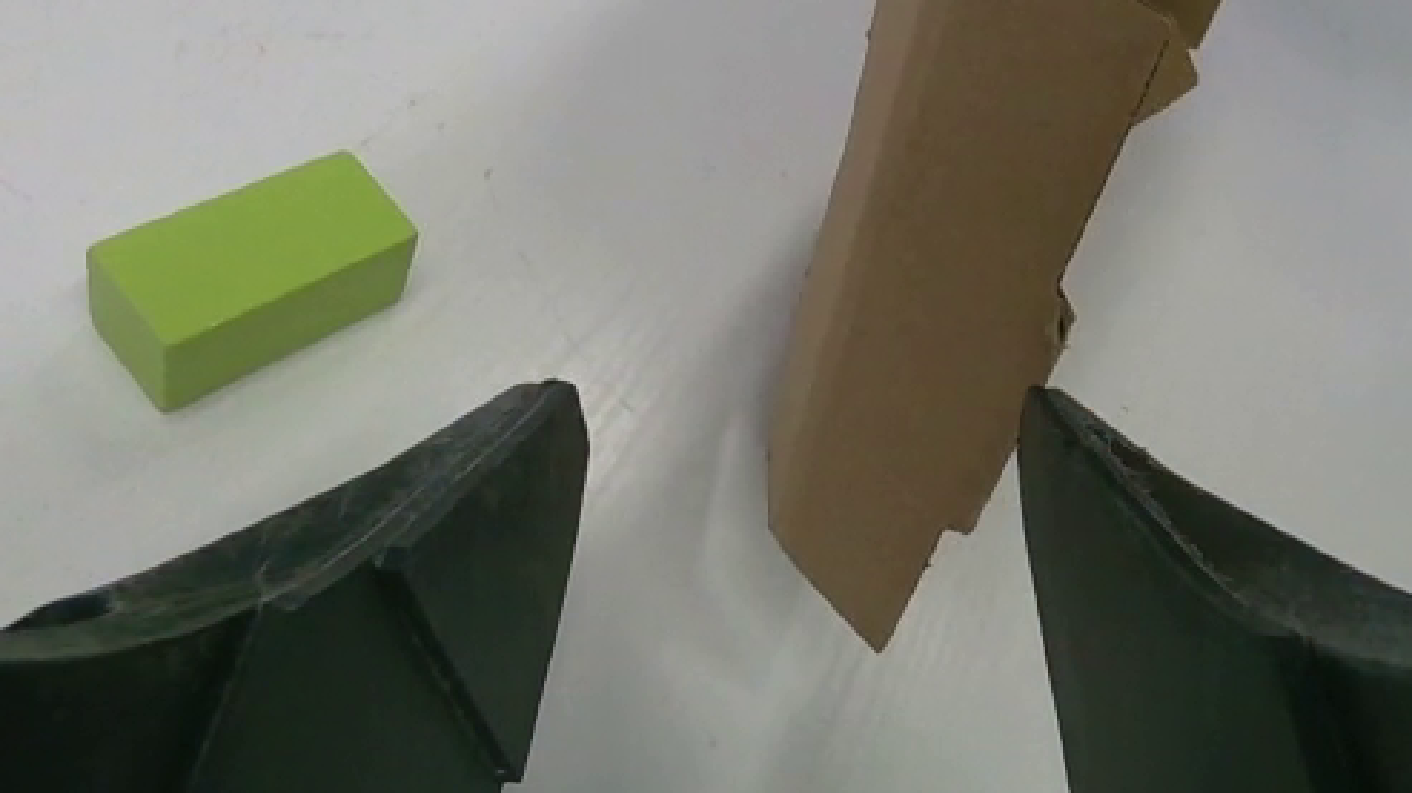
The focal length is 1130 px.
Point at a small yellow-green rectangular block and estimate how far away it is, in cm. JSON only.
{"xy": [224, 284], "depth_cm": 19.6}
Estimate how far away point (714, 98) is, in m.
0.314
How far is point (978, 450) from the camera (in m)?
0.166
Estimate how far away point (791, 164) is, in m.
0.311
